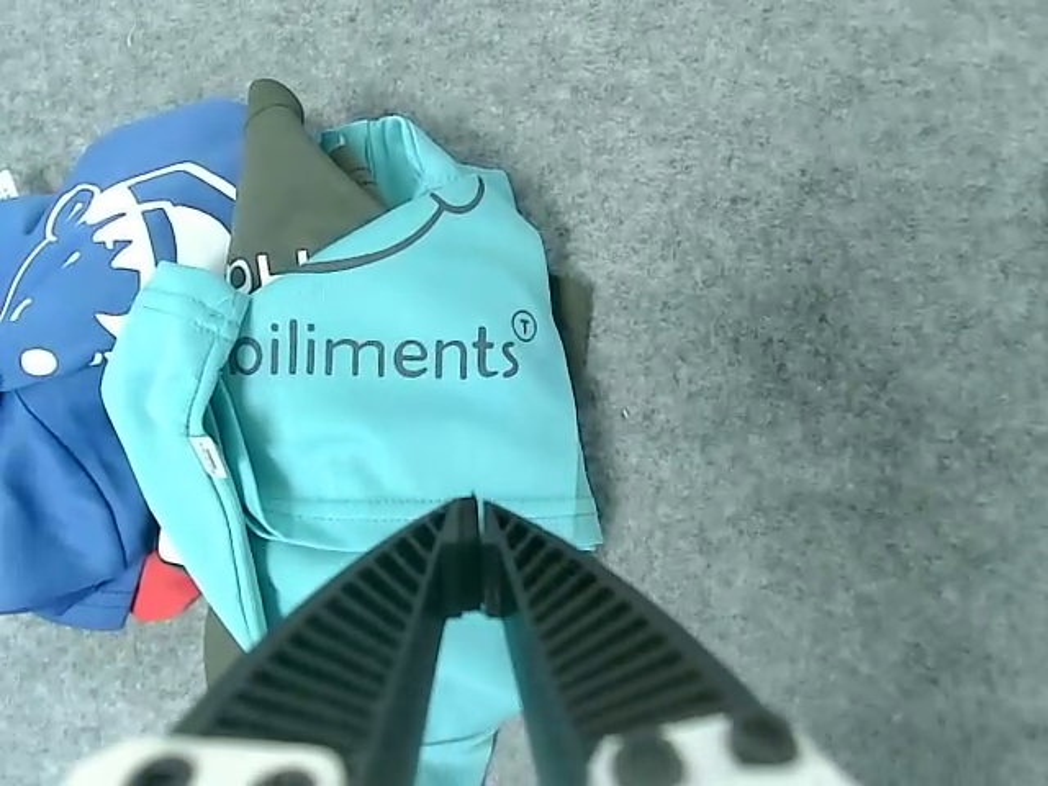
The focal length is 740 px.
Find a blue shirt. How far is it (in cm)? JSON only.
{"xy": [66, 411], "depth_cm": 26.5}
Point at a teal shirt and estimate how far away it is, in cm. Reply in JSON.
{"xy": [411, 395], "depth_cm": 25.3}
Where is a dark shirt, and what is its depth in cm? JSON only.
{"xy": [287, 172], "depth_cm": 25.2}
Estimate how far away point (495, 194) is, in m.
0.278
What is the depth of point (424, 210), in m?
0.256
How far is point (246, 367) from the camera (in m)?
0.251
